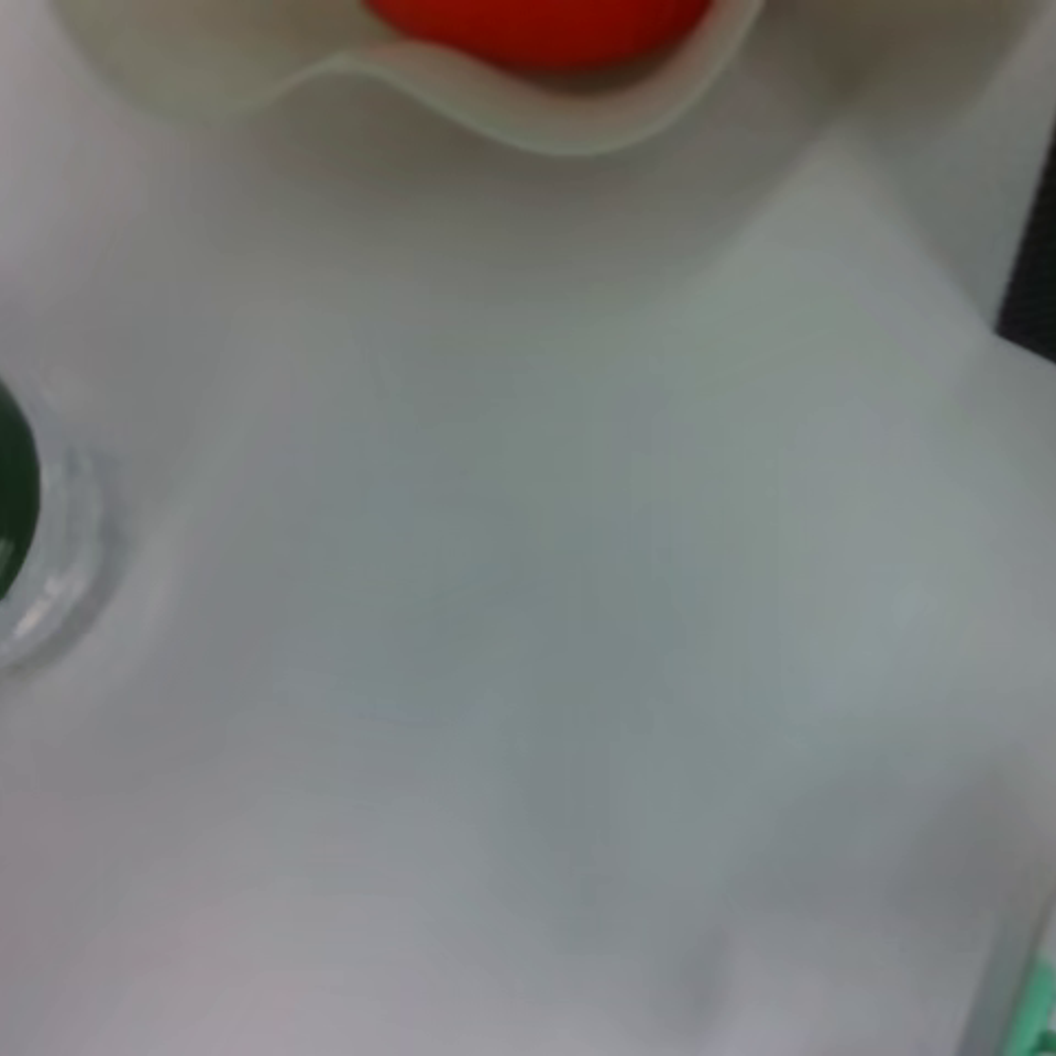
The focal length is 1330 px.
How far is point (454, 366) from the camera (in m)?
0.258
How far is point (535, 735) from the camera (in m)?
0.241
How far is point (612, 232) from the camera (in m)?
0.260
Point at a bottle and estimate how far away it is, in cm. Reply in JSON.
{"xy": [47, 507], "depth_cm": 23.1}
